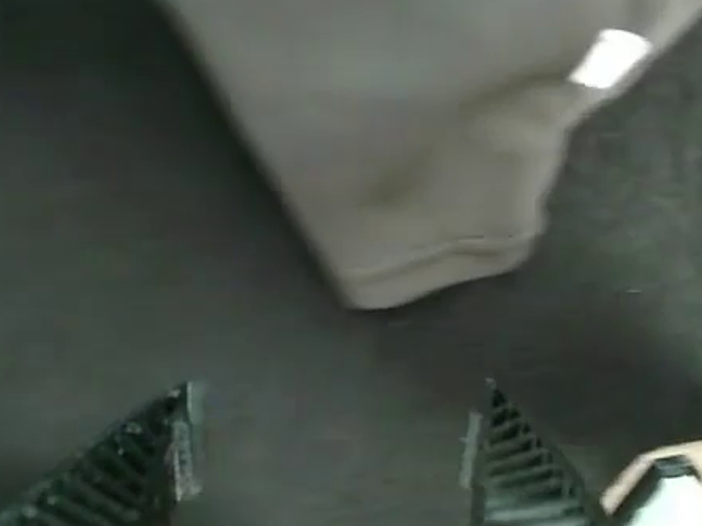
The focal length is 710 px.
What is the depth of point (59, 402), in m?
0.248
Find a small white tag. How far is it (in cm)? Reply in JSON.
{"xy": [617, 52], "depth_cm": 20.0}
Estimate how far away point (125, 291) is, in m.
0.234
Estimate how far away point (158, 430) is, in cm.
11.6
